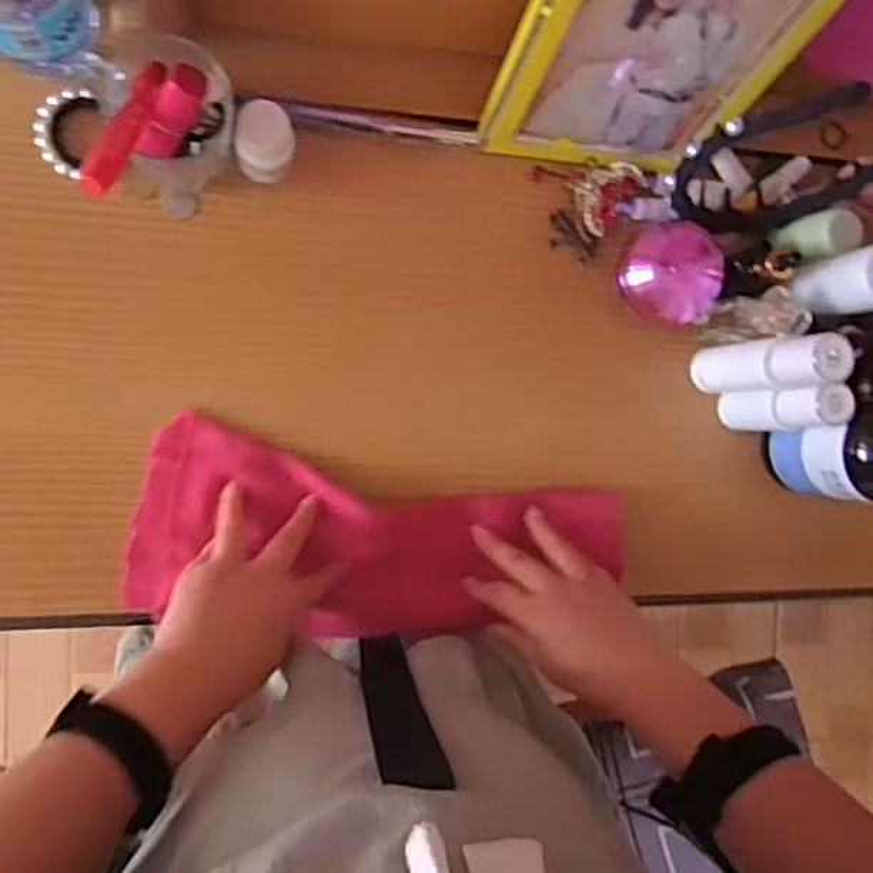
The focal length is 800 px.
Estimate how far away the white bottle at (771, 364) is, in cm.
55.4
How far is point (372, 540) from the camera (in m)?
0.551
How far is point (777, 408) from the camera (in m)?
0.557
